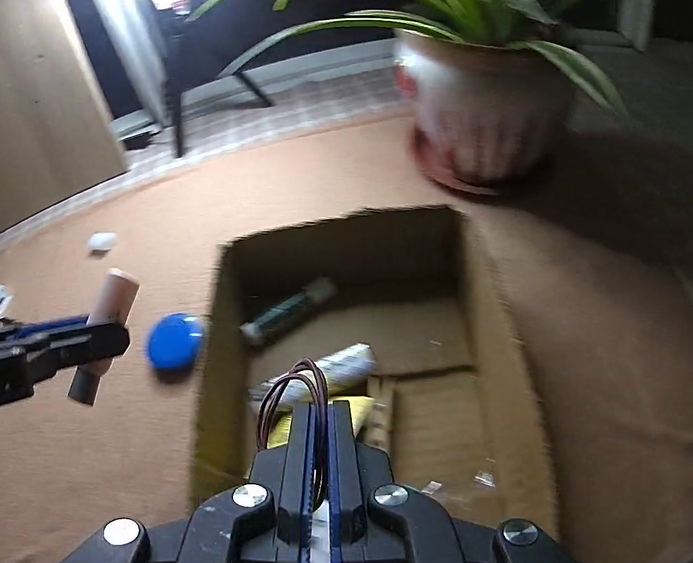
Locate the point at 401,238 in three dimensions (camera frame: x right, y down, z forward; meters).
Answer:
(0.037, -0.029, 0.277)

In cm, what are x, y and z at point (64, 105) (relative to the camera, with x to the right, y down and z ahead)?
(-34.7, -22.8, 39.8)

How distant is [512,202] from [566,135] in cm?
15.3

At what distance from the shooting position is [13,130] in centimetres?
39.0

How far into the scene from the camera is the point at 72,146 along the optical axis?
436 millimetres

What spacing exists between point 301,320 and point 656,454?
0.875 feet

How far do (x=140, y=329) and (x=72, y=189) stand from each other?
30.8 cm

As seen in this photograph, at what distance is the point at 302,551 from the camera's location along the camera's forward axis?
6.6cm

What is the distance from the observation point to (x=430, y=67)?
269 mm

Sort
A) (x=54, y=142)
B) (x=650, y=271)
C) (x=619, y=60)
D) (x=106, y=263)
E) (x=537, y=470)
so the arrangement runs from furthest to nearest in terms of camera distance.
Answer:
(x=619, y=60)
(x=54, y=142)
(x=106, y=263)
(x=650, y=271)
(x=537, y=470)

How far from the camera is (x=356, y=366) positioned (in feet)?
0.821

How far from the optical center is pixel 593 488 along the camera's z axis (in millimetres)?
197

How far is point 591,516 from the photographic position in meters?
0.187

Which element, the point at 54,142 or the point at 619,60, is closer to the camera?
the point at 54,142

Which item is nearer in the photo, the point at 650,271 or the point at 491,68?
the point at 491,68

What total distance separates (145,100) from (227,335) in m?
0.446

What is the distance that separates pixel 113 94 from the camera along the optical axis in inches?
20.24

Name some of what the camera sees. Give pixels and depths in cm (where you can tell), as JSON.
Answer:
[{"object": "coiled brown cable", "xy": [301, 374]}, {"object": "dark tube", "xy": [291, 304], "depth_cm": 28.3}, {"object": "potted plant", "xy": [487, 115], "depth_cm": 27.4}, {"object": "cardboard box", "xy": [338, 222], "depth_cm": 26.7}]
